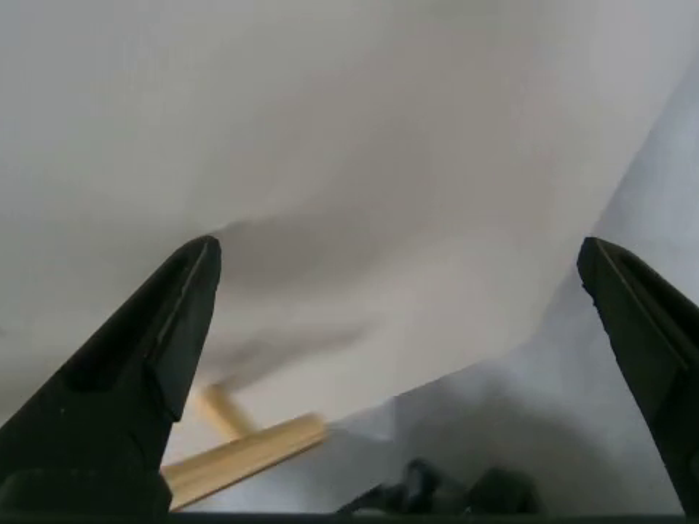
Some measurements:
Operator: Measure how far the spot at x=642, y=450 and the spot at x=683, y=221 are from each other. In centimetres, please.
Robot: about 28.8 cm
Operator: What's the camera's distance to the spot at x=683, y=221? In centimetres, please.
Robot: about 56.2 cm
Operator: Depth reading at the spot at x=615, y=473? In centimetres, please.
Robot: about 59.3 cm
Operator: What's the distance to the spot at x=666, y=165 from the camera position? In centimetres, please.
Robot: about 57.8 cm
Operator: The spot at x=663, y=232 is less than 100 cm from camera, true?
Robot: yes
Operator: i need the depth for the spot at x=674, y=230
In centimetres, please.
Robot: about 56.8 cm
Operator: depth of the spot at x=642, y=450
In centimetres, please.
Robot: about 57.8 cm
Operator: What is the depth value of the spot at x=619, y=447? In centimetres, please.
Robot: about 59.1 cm
